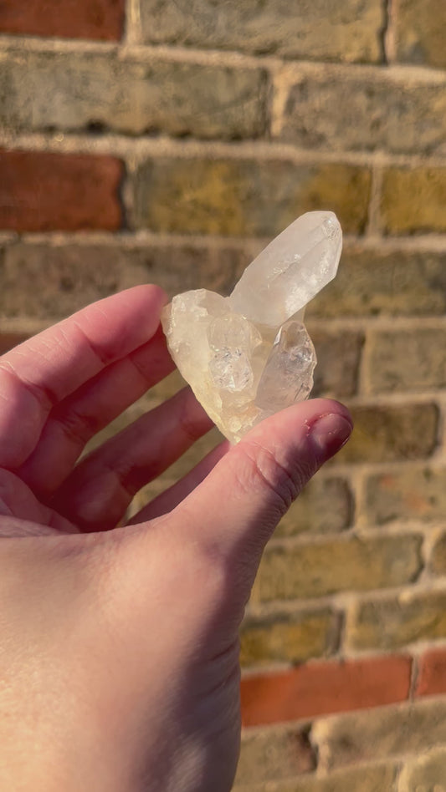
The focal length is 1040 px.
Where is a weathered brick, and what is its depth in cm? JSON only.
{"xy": [246, 195], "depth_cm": 84.5}
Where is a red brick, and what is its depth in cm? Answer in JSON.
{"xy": [325, 689], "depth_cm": 96.8}
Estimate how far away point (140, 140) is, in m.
0.815
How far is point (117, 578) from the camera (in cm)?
62.4
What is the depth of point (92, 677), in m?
0.613
